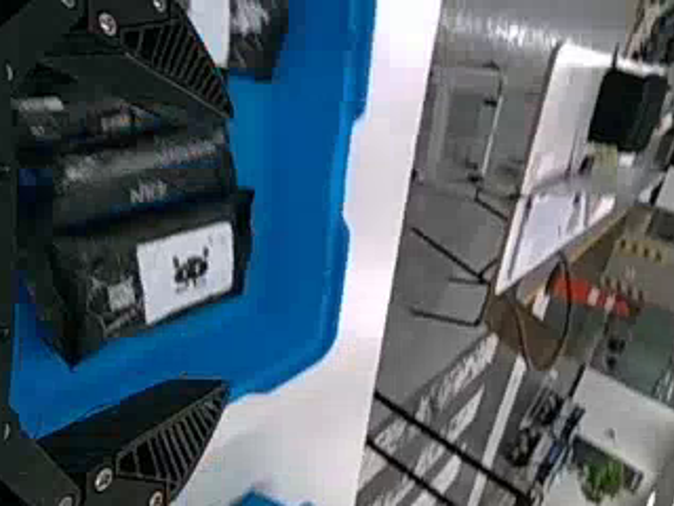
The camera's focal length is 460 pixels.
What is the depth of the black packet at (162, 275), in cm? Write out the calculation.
Actual span ≈ 12.9 cm
Opposite edges: (35, 299), (246, 261)
Apparent span = √((246 - 35)² + (299 - 261)²) = 214 px
Depth = focal length × actual span / apparent span = 460 × 12.9 / 214 = 27.7 cm
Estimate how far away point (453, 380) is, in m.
3.54
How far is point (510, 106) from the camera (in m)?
2.49
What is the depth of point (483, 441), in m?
5.28
